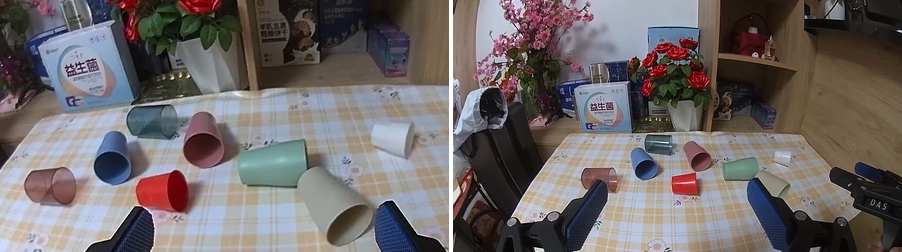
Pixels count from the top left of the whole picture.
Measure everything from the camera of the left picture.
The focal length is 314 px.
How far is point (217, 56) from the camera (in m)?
0.688
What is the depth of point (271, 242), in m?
0.413
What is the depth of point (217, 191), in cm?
50.3
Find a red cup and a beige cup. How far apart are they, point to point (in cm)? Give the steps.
Red cup: at (163, 191), depth ~ 43.8 cm
Beige cup: at (334, 205), depth ~ 37.2 cm
Offset across the image ~ 23.3 cm
Depth offset = 43.8 - 37.2 = 6.6 cm
Total distance = sqrt(offset across the image**2 + depth offset**2) = sqrt(23.3**2 + 6.6**2) = 24.2 cm
